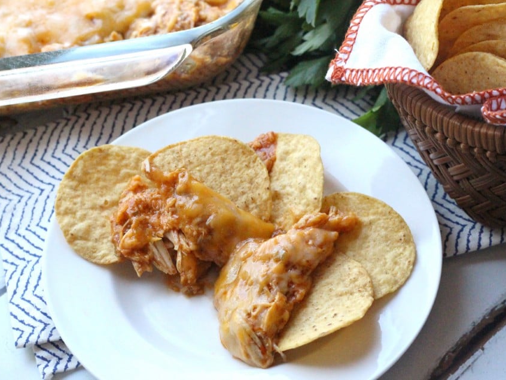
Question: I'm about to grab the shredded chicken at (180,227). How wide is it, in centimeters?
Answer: About 6.2 cm across.

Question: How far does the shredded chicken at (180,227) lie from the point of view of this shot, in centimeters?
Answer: It's roughly 50.7 cm from the lens.

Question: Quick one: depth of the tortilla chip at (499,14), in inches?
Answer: Estimated at 19.7 in.

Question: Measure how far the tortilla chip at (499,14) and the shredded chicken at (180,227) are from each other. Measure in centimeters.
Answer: That's roughly 19.6 cm.

